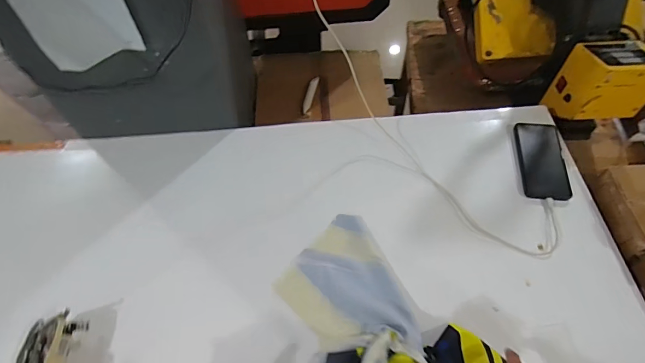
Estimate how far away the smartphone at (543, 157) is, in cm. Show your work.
Edge pixels: (533, 123), (547, 198)
Actual size across the view: about 14.6 cm
Apparent size = sqrt((547 - 533)^2 + (198 - 123)^2) = 76 px
Focal length: about 390 px
Depth = focal length * actual size / apparent size = 390 * 14.6 / 76 = 74.9 cm
